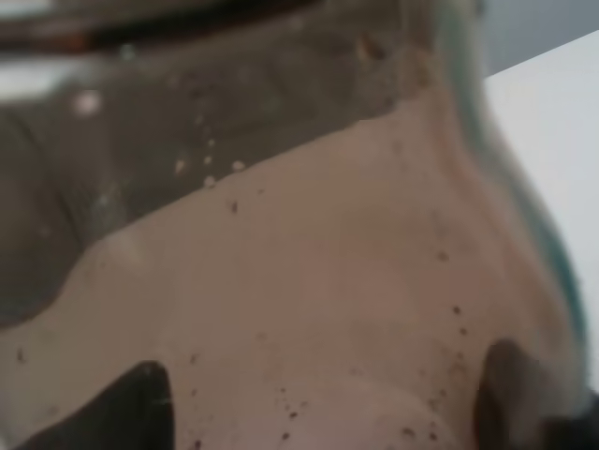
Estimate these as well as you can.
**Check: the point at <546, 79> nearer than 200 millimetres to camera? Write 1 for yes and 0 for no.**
0

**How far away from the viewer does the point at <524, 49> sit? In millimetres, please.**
418 millimetres

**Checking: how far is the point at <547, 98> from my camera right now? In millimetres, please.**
364 millimetres

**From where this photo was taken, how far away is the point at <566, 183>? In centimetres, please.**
30.1 centimetres

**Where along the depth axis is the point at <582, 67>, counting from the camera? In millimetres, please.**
385 millimetres

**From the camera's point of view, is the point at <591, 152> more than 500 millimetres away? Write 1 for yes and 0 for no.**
0

